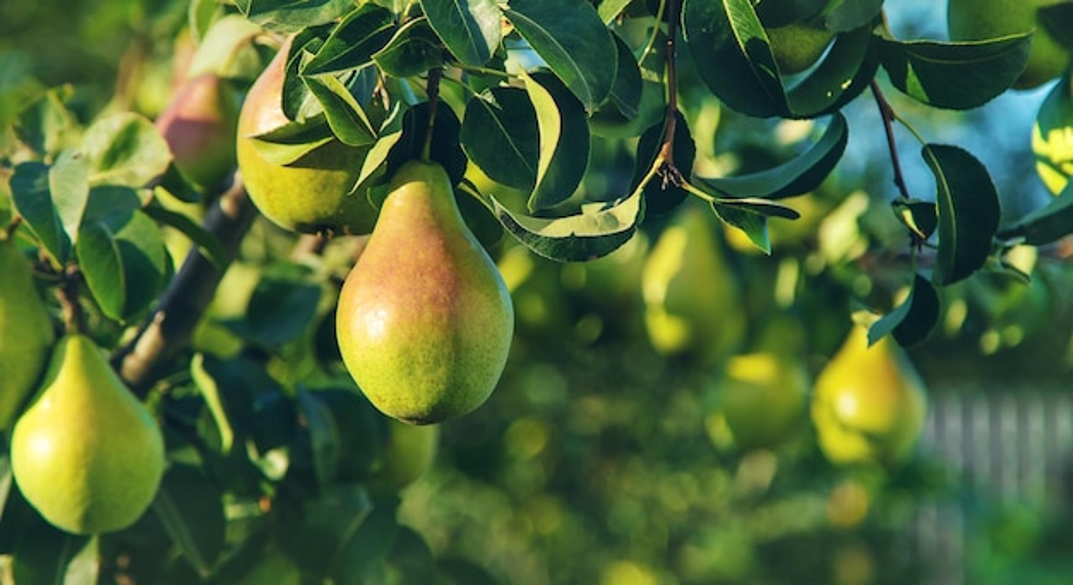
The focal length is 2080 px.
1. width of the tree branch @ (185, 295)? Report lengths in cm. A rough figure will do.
2cm.
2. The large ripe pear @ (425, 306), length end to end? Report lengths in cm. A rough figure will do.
10cm.
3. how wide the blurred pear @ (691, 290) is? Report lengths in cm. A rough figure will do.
6cm.
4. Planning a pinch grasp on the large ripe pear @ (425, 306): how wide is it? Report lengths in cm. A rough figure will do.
6cm.
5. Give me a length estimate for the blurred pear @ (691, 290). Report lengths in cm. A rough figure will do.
10cm.
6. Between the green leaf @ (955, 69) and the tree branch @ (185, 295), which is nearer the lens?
The green leaf.
